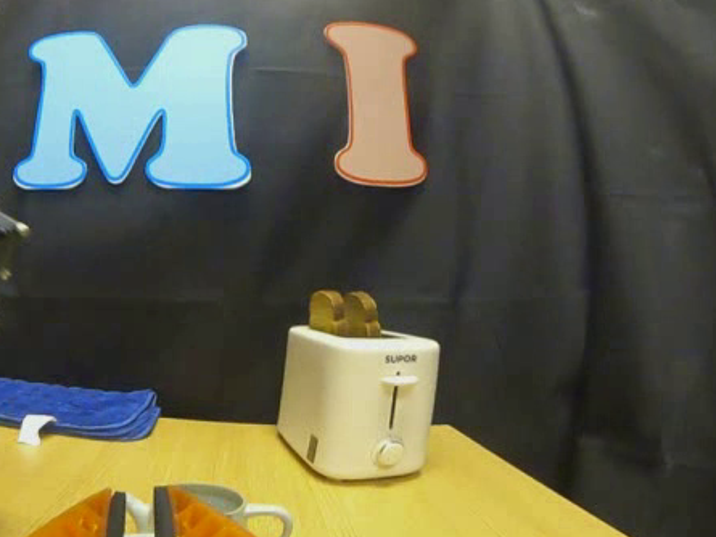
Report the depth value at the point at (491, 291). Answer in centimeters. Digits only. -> 80.8
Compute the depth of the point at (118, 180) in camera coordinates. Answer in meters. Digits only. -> 0.661
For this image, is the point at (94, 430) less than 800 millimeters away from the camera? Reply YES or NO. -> YES.
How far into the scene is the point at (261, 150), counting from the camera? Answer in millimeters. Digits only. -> 731
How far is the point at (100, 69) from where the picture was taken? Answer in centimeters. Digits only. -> 66.8
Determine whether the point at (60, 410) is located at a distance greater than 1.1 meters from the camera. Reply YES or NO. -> NO.
